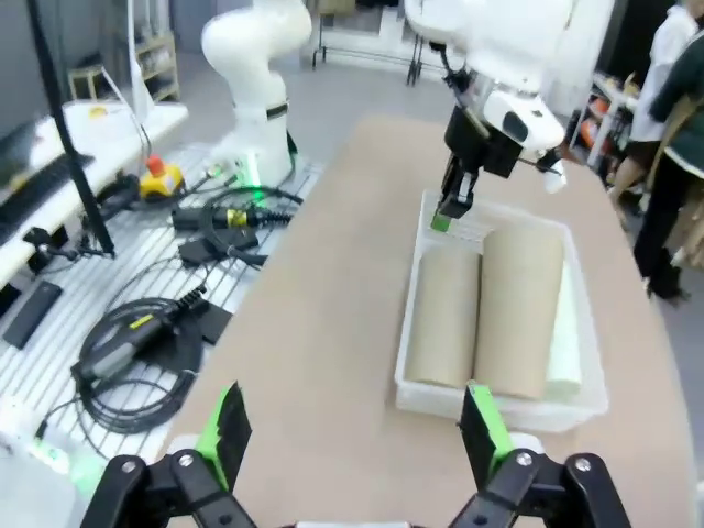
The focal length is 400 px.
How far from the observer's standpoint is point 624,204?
231.9 cm

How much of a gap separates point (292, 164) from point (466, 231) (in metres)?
0.499

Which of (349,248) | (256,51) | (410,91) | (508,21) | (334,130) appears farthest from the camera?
(410,91)

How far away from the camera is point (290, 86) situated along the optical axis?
10.446 ft

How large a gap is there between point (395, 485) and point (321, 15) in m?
4.181

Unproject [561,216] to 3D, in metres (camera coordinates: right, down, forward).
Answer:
(0.379, -0.116, 0.659)

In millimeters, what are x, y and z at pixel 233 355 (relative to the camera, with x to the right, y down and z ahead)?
(-131, 83, 412)

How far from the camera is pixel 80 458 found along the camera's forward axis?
16.52 inches

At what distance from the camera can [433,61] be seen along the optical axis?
3445 mm

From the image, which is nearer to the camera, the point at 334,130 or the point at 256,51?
the point at 256,51

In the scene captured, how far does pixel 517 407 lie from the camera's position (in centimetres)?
32.9

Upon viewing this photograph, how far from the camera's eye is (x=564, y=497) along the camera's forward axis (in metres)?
0.082

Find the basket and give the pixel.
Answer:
[501, 402]

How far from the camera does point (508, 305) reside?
0.336 meters

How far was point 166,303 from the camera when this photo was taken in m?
0.607

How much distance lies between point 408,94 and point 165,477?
3614mm

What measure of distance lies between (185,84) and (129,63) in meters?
3.414

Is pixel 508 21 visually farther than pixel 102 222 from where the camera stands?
No
